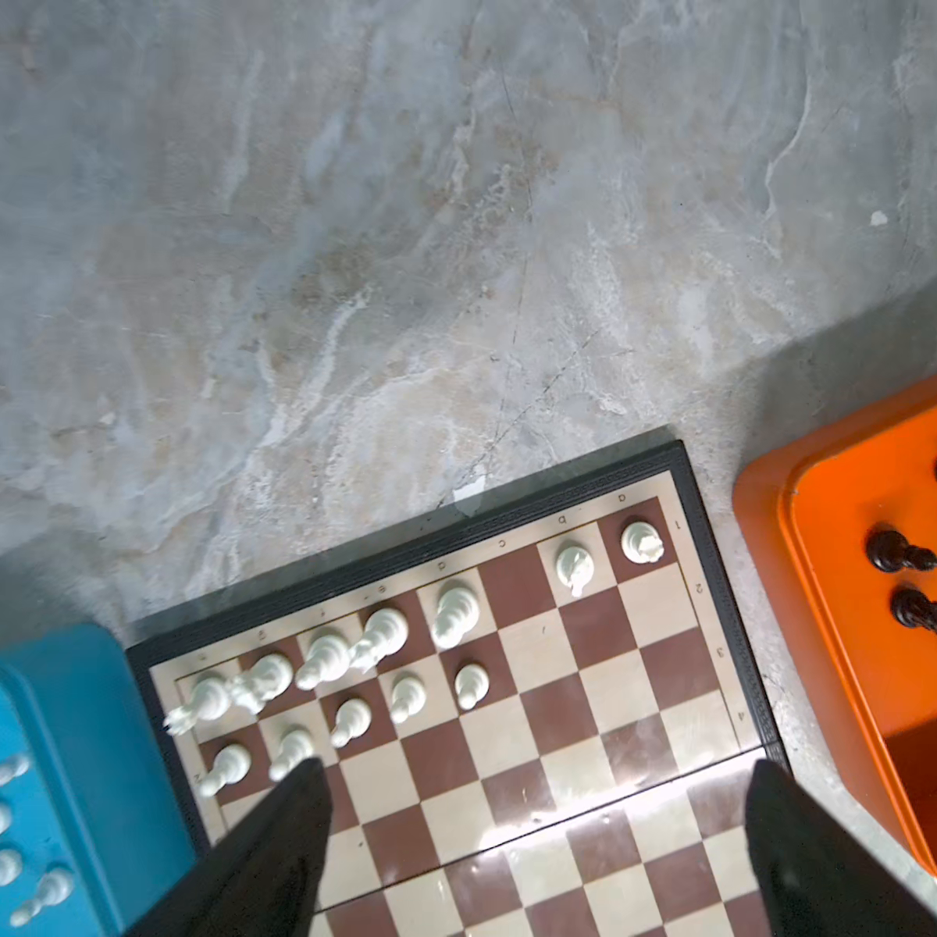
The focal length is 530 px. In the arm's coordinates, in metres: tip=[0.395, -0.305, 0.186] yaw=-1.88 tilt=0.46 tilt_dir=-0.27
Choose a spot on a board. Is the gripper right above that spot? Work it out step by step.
Board: at (621, 714)
Going straight down, the gripper lands at: (537, 593)
Offset right in the image ~ 0.042 m
Offset up in the image ~ -0.055 m
Image right, in the arm's axes = (cos(yaw), sin(yaw)) = (cos(-1.88), sin(-1.88)) = (-0.304, -0.953)
Image up, in the arm's axes = (-sin(yaw), cos(yaw)) = (0.953, -0.304)
Move = offset right * image right + offset up * image up = 0.042 * (-0.304, -0.953) + (-0.055) * (0.953, -0.304) = (-0.065, -0.023) m
New position = tip + move = (0.395, -0.305) + (-0.065, -0.023) = (0.330, -0.328) m
Length of the move = sqrt((-0.065)**2 + (-0.023)**2) = 0.069 m
Lined up (within 0.02 m)? 0.069 >= 0.02, so no
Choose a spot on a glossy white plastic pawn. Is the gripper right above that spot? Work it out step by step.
Glossy white plastic pawn: at (231, 763)
Going straight down, the gripper lands at: (537, 593)
Offset right in the image ~ -0.145 m
Offset up in the image ~ -0.073 m
Image right, in the arm's axes = (cos(yaw), sin(yaw)) = (cos(-1.88), sin(-1.88)) = (-0.304, -0.953)
Image up, in the arm's axes = (-sin(yaw), cos(yaw)) = (0.953, -0.304)
Move = offset right * image right + offset up * image up = -0.145 * (-0.304, -0.953) + (-0.073) * (0.953, -0.304) = (-0.025, 0.160) m
New position = tip + move = (0.395, -0.305) + (-0.025, 0.160) = (0.370, -0.145) m
Length of the move = sqrt((-0.025)**2 + 0.160**2) = 0.162 m
Lined up (within 0.02 m)? 0.162 >= 0.02, so no
